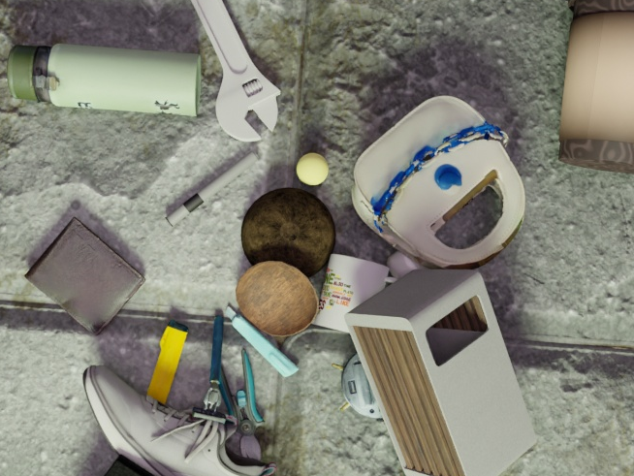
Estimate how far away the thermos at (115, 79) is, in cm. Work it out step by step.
Edge pixels: (6, 70), (199, 85)
Physical size parallel to the image plane ~ 23.7 cm
Size in pixels = sqrt((199 - 6)**2 + (85 - 70)**2) = 194 px
Focal length ~ 890 px
Distance = focal length * physical size / size in pixels = 890 * 23.7 / 194 = 108.7 cm
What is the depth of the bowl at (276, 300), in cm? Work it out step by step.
Edge pixels: (236, 300), (318, 300)
Physical size parallel to the image plane ~ 10.3 cm
Size in pixels = 318 - 236 = 82 px
Distance = focal length * physical size / size in pixels = 890 * 10.3 / 82 = 111.8 cm
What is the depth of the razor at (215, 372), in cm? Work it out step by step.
Edge pixels: (218, 311), (220, 420)
Physical size parallel to the image plane ~ 13.3 cm
Size in pixels = sqrt((220 - 218)**2 + (420 - 311)**2) = 109 px
Distance = focal length * physical size / size in pixels = 890 * 13.3 / 109 = 108.6 cm
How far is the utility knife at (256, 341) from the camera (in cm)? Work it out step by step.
Edge pixels: (226, 307), (293, 374)
Physical size parallel to the image plane ~ 12.0 cm
Size in pixels = sqrt((293 - 226)**2 + (374 - 307)**2) = 95 px
Distance = focal length * physical size / size in pixels = 890 * 12.0 / 95 = 112.4 cm
